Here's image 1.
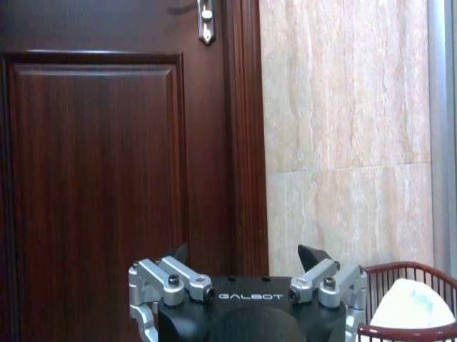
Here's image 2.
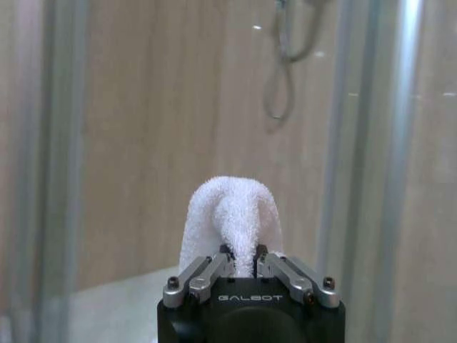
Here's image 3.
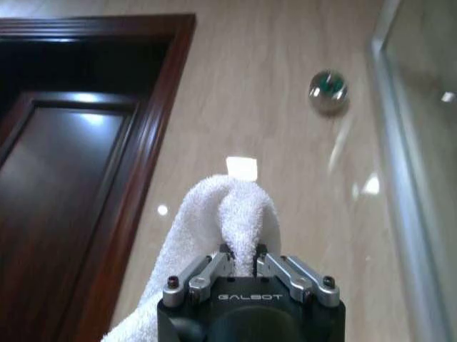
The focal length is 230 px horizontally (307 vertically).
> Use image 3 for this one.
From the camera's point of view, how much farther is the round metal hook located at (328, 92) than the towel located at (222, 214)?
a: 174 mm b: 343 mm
b
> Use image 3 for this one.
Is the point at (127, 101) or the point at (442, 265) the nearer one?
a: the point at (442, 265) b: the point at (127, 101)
a
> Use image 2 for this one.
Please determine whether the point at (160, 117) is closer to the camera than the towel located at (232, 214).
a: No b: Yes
a
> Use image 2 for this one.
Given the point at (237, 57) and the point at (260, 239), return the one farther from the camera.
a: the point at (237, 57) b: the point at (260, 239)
a
